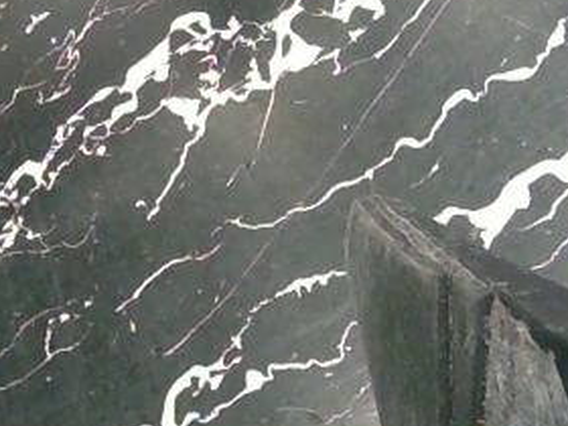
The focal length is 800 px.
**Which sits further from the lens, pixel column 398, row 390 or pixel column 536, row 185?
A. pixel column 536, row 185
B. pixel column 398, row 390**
A

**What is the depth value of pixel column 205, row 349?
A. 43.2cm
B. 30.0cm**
B

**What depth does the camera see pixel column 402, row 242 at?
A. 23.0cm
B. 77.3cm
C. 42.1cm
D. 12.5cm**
D

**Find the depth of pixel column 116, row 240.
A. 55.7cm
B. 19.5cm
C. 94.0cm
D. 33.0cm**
D

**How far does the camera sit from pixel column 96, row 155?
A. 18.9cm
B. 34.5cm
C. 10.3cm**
B

